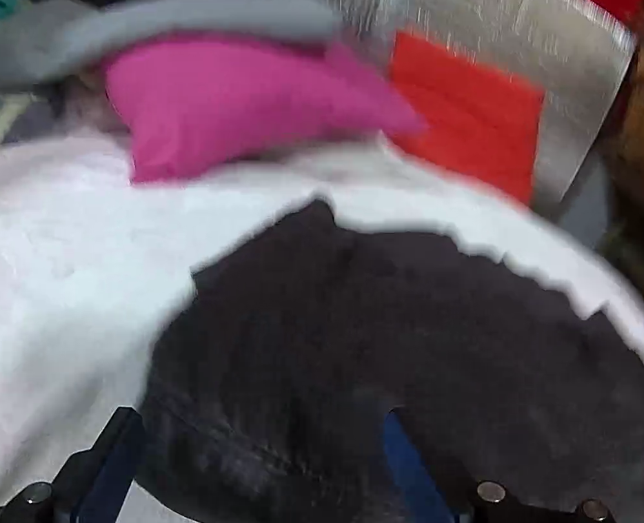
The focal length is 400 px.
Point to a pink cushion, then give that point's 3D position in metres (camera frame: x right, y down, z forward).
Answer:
(233,104), at (-0.086, -0.167, 0.386)

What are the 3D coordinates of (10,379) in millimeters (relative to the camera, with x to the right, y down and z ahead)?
(-174, 63, 166)

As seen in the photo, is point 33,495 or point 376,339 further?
point 376,339

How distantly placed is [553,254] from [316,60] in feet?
1.60

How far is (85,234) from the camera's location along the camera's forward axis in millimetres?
287

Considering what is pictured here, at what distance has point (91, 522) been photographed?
0.189ft

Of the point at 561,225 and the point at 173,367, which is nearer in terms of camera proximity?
the point at 173,367

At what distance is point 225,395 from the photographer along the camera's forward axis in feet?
0.50

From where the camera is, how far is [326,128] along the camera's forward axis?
46.4cm

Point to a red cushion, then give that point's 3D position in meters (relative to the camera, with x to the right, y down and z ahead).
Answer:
(466, 118), at (0.331, -0.324, 0.815)

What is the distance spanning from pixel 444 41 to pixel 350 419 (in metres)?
1.00

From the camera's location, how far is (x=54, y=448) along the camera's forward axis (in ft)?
0.48

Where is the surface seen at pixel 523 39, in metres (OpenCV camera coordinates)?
(0.543, -0.584, 0.818)

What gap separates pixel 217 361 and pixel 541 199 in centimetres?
111.6

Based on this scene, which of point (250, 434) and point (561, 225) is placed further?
point (561, 225)

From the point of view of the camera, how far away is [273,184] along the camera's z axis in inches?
17.58

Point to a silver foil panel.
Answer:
[506,15]

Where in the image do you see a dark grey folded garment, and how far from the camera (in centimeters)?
[389, 356], 20.3 centimeters

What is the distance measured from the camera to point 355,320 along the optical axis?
22.2 cm

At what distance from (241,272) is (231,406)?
100 mm

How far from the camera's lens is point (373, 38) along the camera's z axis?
35.32 inches
